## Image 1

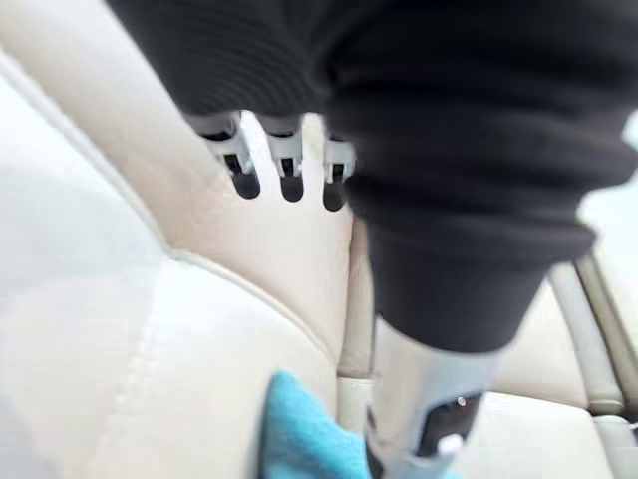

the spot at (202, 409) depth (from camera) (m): 0.133
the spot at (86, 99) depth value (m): 0.123
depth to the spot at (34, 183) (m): 0.105
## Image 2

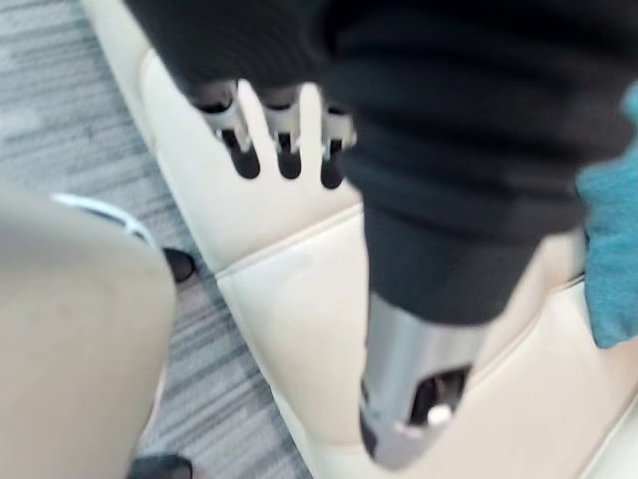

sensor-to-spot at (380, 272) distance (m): 0.061
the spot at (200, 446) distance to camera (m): 0.604
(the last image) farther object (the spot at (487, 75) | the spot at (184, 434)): spot at (184, 434)
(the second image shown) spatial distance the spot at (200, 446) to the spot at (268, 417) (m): 0.141
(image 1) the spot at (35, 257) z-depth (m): 0.099
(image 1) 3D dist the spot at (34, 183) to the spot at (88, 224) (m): 0.021
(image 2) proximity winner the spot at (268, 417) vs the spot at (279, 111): spot at (279, 111)
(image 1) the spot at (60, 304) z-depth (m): 0.101
